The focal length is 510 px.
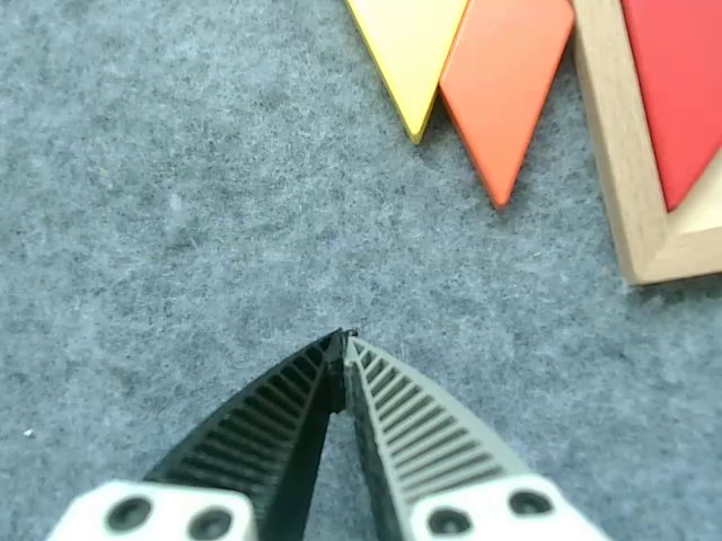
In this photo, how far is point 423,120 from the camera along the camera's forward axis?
12.6cm

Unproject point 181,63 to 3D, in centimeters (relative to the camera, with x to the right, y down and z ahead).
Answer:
(-5.1, -5.8, 14.4)

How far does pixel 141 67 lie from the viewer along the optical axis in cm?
14.5

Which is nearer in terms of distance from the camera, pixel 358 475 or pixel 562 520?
pixel 562 520

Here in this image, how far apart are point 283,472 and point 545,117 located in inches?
4.07

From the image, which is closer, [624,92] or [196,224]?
[624,92]

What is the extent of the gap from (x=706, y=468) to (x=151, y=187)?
15.8cm

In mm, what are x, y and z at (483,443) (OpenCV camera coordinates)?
(21, 30, 88)

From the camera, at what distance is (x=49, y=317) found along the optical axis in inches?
5.75

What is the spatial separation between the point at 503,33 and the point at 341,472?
11.6 centimetres

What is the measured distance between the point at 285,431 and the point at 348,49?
0.100 metres

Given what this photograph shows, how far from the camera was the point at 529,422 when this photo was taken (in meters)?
0.126

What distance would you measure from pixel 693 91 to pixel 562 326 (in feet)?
0.200

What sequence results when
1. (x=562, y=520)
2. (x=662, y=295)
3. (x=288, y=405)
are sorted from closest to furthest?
(x=562, y=520)
(x=288, y=405)
(x=662, y=295)

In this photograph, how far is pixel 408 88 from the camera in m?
0.126

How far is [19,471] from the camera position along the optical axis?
5.71 inches

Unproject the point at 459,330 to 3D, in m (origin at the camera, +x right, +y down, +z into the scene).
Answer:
(0.025, 0.015, 0.130)

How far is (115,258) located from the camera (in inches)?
5.64

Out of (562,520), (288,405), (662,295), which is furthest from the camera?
(662,295)

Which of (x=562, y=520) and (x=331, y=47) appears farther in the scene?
(x=331, y=47)

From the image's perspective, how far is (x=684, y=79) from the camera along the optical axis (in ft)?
0.379

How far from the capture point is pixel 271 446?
3.59 inches

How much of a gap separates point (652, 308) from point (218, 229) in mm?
113
